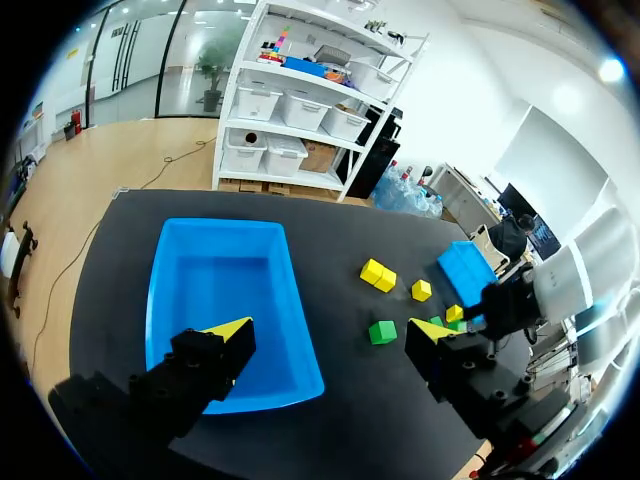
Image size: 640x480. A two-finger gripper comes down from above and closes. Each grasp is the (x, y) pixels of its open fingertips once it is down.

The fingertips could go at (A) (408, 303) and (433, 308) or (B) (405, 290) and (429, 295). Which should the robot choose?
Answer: B

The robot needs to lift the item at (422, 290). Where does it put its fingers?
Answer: [[410, 281], [426, 304]]

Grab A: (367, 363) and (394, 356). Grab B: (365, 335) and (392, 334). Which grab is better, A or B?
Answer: B

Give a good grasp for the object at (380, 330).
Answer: [[376, 313], [384, 357]]

